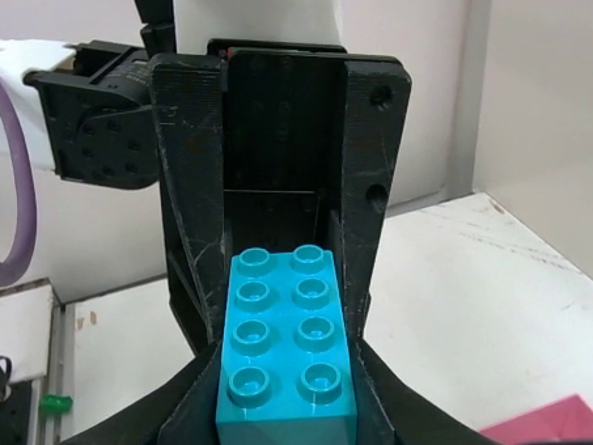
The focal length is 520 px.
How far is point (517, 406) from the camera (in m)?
0.567
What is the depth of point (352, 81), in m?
0.168
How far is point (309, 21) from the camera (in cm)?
17.4
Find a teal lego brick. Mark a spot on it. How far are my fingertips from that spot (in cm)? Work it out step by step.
Where the fingertips would meet: at (292, 350), depth ≈ 14.9 cm
Teal lego brick: at (286, 394), depth ≈ 11.9 cm
Forward = object depth - fingertip depth = 11.9 - 14.9 = -3.0 cm
Right of the fingertips ≈ 0.0 cm
Down from the fingertips ≈ 0.6 cm
Straight-line distance = √(forward² + right² + down²) = √((-3.0)² + 0.0² + 0.6²) = 3.1 cm
